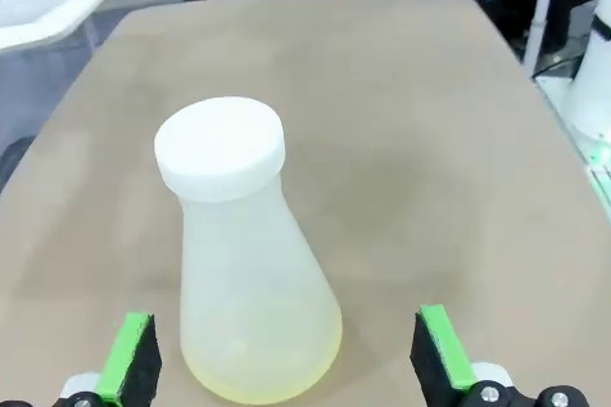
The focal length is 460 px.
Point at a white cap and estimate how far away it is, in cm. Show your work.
Location: (221, 148)
Edges: (158, 165), (282, 134)
Size in pixels = √((282 − 158)² + (165 − 134)²) = 128 px
True size ≈ 4.9 cm
Distance = focal length × true size ÷ size in pixels = 460 × 4.9 ÷ 128 = 17.6 cm
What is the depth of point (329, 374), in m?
0.27
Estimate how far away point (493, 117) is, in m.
0.45
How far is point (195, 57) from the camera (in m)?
0.59
